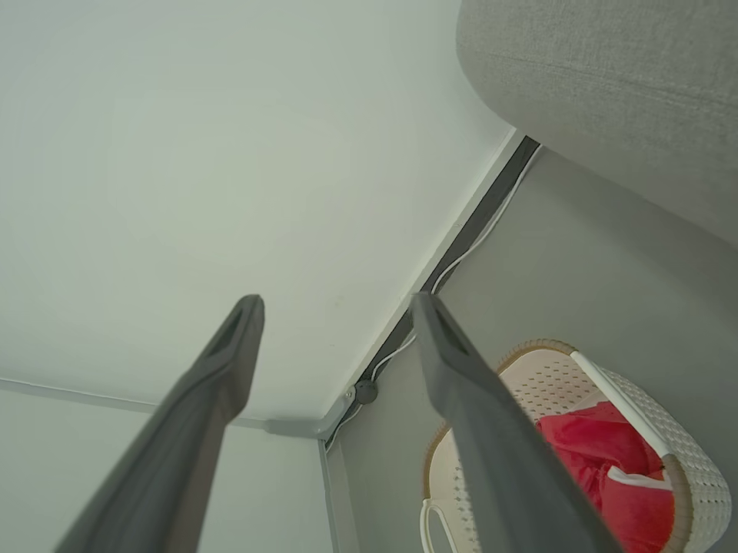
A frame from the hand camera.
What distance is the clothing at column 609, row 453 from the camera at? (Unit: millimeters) ~380 mm.
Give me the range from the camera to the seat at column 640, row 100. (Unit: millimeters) ~210 mm.
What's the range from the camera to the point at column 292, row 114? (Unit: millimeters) ~557 mm.
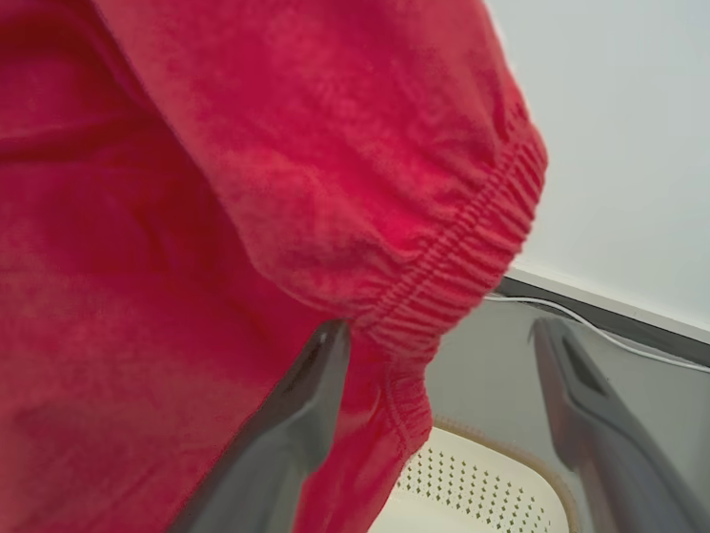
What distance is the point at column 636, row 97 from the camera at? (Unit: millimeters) ~452 mm.
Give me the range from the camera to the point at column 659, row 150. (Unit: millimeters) ~459 mm.
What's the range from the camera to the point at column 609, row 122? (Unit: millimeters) ~484 mm.
